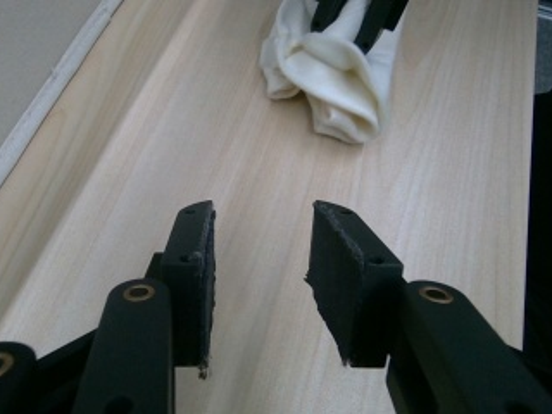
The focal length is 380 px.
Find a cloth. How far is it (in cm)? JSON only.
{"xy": [332, 78], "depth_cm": 17.6}
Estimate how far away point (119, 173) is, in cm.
18.1
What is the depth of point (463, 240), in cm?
17.4
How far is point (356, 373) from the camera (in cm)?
15.2
